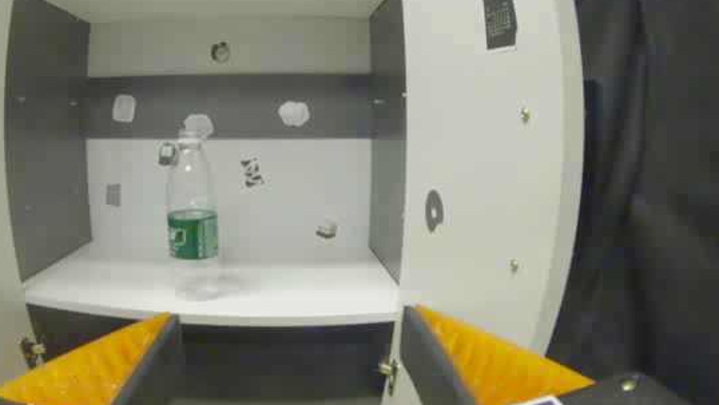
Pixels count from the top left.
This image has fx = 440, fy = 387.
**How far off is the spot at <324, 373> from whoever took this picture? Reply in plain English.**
Looking through the camera, the spot at <324, 373> is about 27.8 inches away.

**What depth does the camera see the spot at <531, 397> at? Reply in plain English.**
The camera depth at the spot at <531, 397> is 3.8 inches.

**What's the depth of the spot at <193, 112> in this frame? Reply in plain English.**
The distance from the camera to the spot at <193, 112> is 26.5 inches.

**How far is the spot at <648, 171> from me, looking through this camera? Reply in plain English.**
From where the picture was taken, the spot at <648, 171> is about 37.6 inches away.

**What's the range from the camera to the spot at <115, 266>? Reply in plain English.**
The spot at <115, 266> sits 22.7 inches from the camera.

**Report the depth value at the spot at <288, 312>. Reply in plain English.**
The spot at <288, 312> is at a depth of 19.6 inches.

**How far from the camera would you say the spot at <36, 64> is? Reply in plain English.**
The distance from the camera to the spot at <36, 64> comes out to 16.9 inches.

